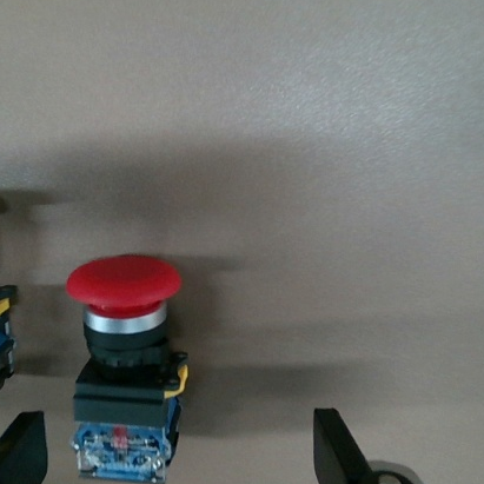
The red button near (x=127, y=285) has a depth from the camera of 15.2 centimeters.
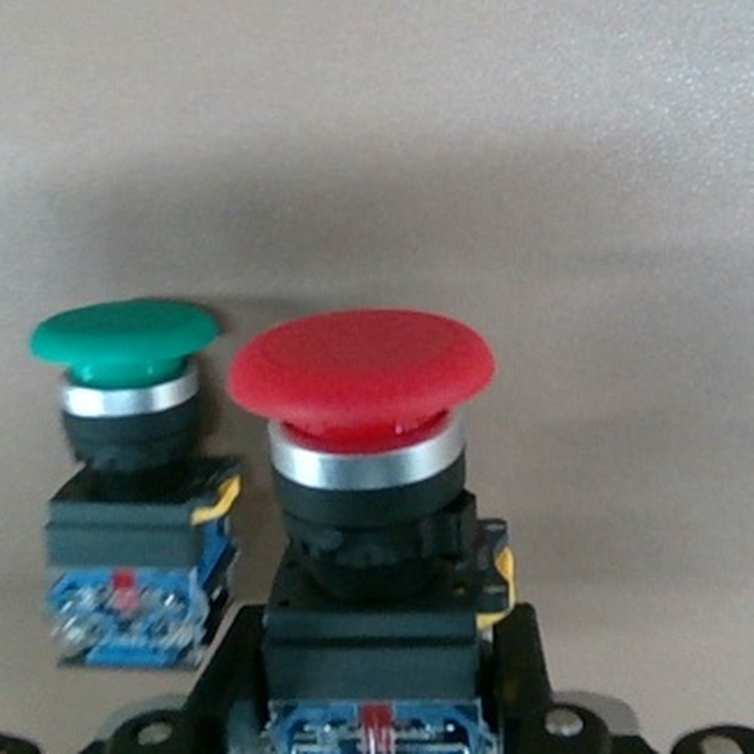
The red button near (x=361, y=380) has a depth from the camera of 12.8 centimeters.
